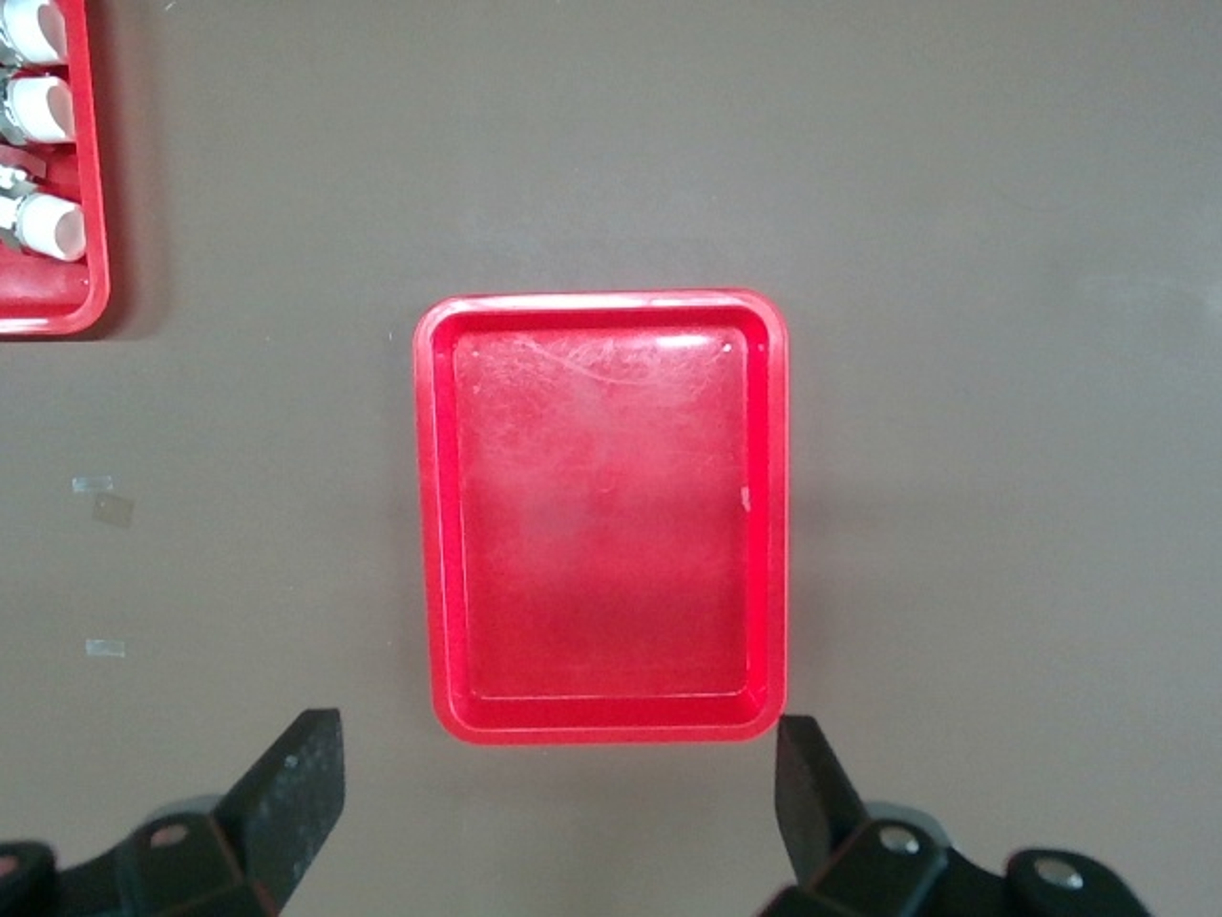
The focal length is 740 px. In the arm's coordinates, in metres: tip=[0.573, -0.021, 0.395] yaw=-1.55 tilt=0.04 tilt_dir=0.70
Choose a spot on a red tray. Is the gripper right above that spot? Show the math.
Red tray: pixel (604, 430)
Where the gripper would land: (610, 495)
Offset right in the image ~ -0.004 m
Offset up in the image ~ 0.049 m
Image right, in the arm's axes = (cos(yaw), sin(yaw)) = (cos(-1.55), sin(-1.55)) = (0.021, -1.000)
Image up, in the arm's axes = (-sin(yaw), cos(yaw)) = (1.000, 0.021)
Move = offset right * image right + offset up * image up = -0.004 * (0.021, -1.000) + 0.049 * (1.000, 0.021) = (0.049, 0.005) m
Goal = tip + move = (0.573, -0.021) + (0.049, 0.005) = (0.622, -0.016) m
Distance to move = sqrt(0.049**2 + 0.005**2) = 0.049 m
Lined up (within 0.02 m)? 0.049 >= 0.02, so no
